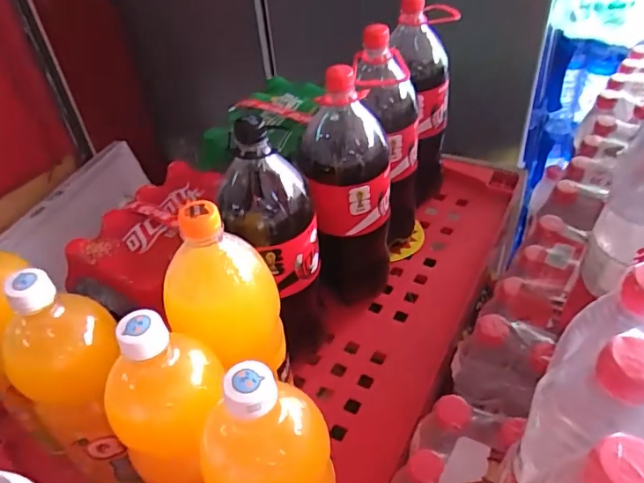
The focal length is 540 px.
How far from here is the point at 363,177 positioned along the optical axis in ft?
2.03

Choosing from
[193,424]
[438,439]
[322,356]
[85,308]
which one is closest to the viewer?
[193,424]

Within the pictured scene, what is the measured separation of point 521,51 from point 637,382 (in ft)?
3.31

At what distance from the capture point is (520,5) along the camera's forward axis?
3.556 feet

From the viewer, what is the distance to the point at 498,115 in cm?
120.3

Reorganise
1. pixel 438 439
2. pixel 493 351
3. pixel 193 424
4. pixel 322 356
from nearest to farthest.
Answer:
pixel 193 424, pixel 438 439, pixel 493 351, pixel 322 356

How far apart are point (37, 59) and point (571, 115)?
4.351 ft

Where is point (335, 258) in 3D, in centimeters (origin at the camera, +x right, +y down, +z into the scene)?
(1.7, 2.2, 68.0)

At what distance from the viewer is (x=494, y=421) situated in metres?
0.49

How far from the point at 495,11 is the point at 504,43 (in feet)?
0.22

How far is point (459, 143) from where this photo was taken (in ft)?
4.07

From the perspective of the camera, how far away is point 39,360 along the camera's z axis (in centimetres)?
41.8

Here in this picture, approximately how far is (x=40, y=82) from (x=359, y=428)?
1.28 meters

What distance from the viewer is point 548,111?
4.125 ft

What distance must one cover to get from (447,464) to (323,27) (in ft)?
4.05

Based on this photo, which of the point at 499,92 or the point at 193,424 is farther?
the point at 499,92

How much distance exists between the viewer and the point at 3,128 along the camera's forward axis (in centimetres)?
132.7

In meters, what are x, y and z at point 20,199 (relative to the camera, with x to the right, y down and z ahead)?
(-0.813, -0.113, 1.455)

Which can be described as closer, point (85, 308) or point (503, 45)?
point (85, 308)

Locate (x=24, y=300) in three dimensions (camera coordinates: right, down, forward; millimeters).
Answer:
(-210, 42, 381)

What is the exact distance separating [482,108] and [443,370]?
74.7 cm

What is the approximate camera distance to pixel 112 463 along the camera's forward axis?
48.2cm

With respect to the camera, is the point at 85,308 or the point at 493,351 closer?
the point at 85,308
